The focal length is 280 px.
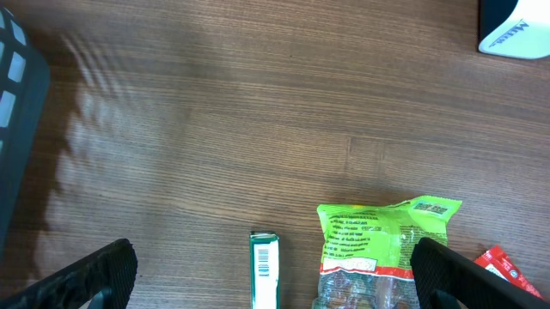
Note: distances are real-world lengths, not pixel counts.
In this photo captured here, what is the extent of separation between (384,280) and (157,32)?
322 millimetres

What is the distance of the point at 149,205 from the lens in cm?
25.9

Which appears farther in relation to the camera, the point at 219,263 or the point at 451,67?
the point at 451,67

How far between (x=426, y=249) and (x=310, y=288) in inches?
7.99

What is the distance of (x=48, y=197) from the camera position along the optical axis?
25.1 centimetres

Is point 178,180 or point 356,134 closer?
point 178,180

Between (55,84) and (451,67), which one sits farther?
(451,67)

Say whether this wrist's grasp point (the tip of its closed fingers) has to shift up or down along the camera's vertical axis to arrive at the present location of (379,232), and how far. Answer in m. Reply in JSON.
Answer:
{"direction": "down", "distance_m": 0.033}

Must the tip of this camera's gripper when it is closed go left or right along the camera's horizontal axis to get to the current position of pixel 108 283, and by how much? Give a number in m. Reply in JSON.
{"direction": "left", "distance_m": 0.048}

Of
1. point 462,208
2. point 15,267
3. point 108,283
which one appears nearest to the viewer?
point 108,283

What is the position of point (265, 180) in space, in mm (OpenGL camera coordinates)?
(-10, -25, -273)

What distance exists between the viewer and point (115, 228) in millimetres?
254

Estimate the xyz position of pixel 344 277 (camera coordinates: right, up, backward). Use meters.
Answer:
(0.060, -0.108, -0.245)

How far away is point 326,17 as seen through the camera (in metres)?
0.302

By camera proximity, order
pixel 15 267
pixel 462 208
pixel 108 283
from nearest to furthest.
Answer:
pixel 108 283 < pixel 15 267 < pixel 462 208

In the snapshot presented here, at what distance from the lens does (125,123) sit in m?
0.266

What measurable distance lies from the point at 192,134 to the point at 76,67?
12.9 centimetres

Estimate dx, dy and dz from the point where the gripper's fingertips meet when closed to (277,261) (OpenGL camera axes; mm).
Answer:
(2, -55, -137)

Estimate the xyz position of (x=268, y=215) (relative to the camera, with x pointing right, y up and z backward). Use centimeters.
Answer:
(-0.7, -5.8, -26.9)

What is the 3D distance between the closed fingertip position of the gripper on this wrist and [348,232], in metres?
0.161

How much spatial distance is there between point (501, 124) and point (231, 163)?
0.299 meters

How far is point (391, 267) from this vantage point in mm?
245

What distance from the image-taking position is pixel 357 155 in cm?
28.6

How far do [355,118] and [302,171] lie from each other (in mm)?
78

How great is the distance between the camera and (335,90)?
0.959 feet

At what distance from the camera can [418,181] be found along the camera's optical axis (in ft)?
0.948

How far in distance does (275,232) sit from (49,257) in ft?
0.665
